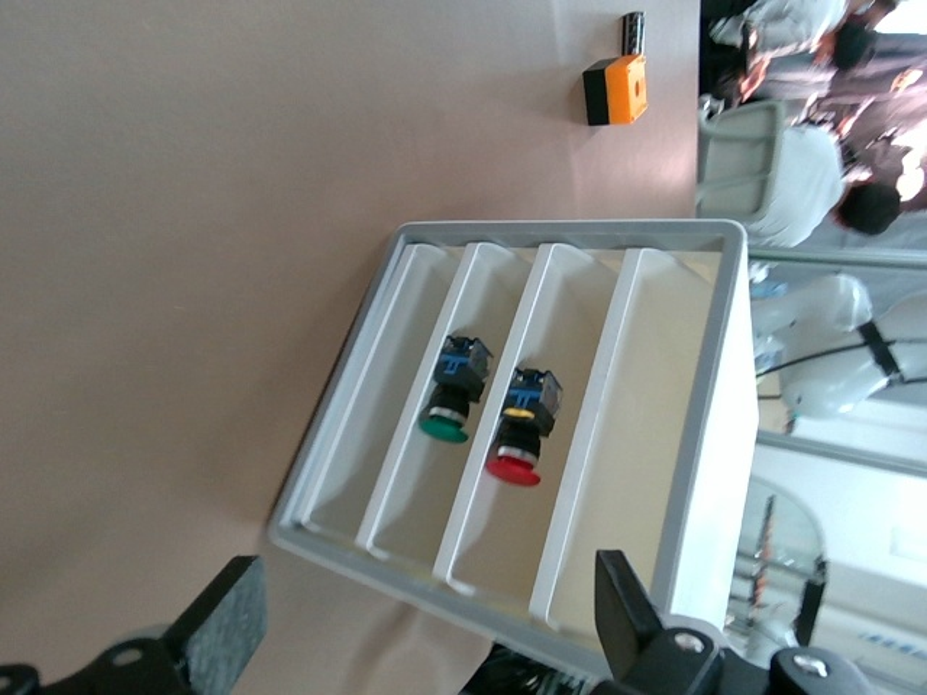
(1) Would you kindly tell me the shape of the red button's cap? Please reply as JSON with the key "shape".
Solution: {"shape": "round"}
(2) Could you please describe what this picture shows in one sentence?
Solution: A light-coloured tray with divided compartments holds a green and a red push button on a table, with dark gripper fingers at the bottom edge, an orange and black object further off, and people in the background.
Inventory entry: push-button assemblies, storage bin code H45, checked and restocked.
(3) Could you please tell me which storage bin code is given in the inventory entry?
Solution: H45
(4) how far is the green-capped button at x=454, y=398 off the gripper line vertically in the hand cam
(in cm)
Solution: You need 0.7cm up.
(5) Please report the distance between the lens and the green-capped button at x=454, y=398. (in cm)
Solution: That's 41.2cm.
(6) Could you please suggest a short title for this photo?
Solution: Push Buttons in a Divided Tray
